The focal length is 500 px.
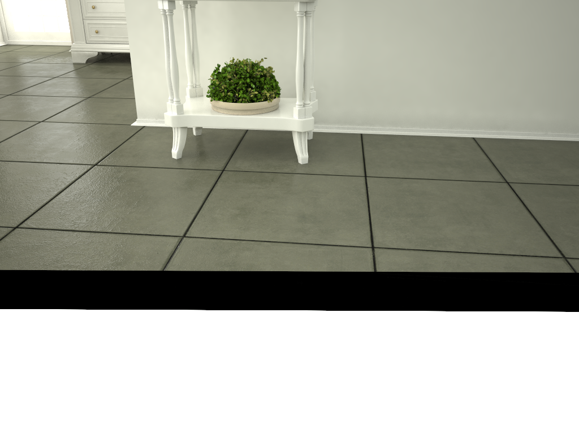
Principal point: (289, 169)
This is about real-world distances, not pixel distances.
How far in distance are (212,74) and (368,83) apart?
32.4 inches

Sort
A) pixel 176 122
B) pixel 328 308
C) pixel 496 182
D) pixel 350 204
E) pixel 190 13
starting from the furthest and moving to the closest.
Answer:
pixel 190 13 → pixel 176 122 → pixel 496 182 → pixel 350 204 → pixel 328 308

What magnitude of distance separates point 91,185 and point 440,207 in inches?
54.1

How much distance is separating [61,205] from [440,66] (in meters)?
1.87

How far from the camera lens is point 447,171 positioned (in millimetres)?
2182

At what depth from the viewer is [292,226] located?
1713 mm

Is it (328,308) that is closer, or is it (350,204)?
(328,308)

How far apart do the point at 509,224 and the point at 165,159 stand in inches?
58.1

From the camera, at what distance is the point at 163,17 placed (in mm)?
2111

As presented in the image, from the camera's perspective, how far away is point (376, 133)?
2.67 m

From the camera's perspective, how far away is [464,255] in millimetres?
1542

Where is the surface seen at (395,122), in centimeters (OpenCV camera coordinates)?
(57, -25, 267)

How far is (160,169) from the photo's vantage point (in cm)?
219

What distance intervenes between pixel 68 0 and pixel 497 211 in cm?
413

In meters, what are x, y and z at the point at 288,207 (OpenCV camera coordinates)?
(-0.01, 0.14, 1.85)

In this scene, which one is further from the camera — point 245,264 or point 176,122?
point 176,122

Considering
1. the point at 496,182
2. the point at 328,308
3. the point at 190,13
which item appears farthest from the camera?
the point at 190,13

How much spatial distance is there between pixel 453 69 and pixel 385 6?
1.54 feet

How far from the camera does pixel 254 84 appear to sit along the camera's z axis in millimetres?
2287

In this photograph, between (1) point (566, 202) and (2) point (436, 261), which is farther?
(1) point (566, 202)

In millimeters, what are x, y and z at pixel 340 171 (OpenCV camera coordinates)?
(223, 7, 2178)

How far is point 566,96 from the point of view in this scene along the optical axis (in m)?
2.53

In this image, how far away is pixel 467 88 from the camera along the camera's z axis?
2564 mm
